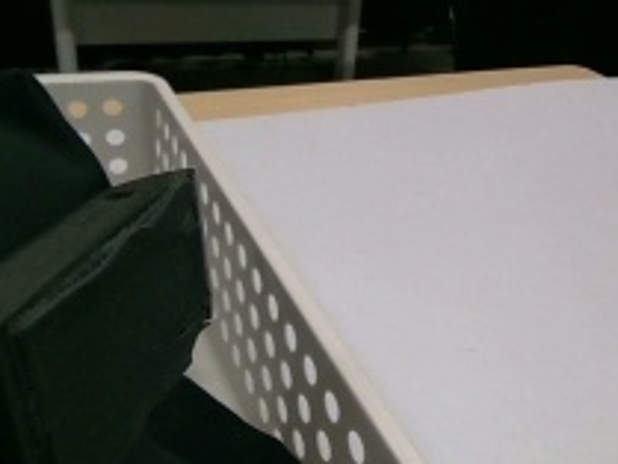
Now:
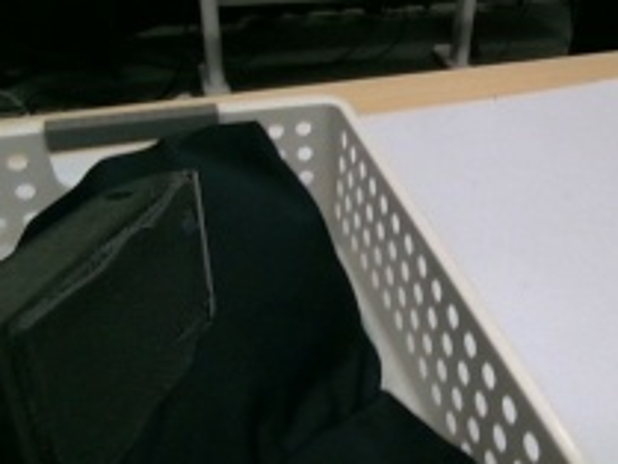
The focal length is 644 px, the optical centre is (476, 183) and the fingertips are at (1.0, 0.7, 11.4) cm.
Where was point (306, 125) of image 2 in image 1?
[115, 104]
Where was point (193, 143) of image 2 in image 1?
out of view
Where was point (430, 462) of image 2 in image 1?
[229, 455]
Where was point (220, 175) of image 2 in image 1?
out of view
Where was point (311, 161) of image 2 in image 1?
[124, 145]
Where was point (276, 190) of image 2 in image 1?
[53, 152]
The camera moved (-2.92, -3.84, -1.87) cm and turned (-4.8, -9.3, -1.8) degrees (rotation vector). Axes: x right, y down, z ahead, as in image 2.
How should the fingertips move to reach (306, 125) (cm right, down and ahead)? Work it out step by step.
Match in image 1: (115, 104)
Lens distortion: small
With the camera's turn undone = (115, 104) rotated by (4.8, 9.3, 1.8) degrees = (241, 47)
Parallax in y = 47 - 125 = -78 px
Pixels from centre = 47 - 183 = -136 px
Depth = (focal length * move down - pixels from centre * move ahead) / parallax = (644 * (-3.84) - (-136) * (-1.87)) / (-78) = (-2472.96 - 254.32) / (-78) = -2727.28 / (-78) = 35.0 cm
Right of the camera = (x - centre x) * depth / focal length = (306 - 476) * 35.0 / 644 = -9.2 cm
Down from the camera = (y - centre y) * depth / focal length = (125 - 183) * 35.0 / 644 = -3.2 cm
Offset = (right, down, depth) - fingertips = (-9.2, -3.2, 35.0) - (1.0, 0.7, 11.4) = (-10.2, -3.9, 23.6) cm
Between the fingers? no
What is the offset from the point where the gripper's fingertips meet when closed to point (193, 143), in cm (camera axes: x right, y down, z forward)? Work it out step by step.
Match in image 1: out of view, so can't triangulate
Estimated depth ~ 26.4 cm
Right of the camera = (x - centre x) * depth / focal length = (193 - 476) * 26.4 / 644 = -11.6 cm
Down from the camera = (y - centre y) * depth / focal length = (143 - 183) * 26.4 / 644 = -1.6 cm
Offset = (right, down, depth) - fingertips = (-11.6, -1.6, 26.4) - (1.0, 0.7, 11.4) = (-12.6, -2.3, 15.0) cm
Between the fingers? no
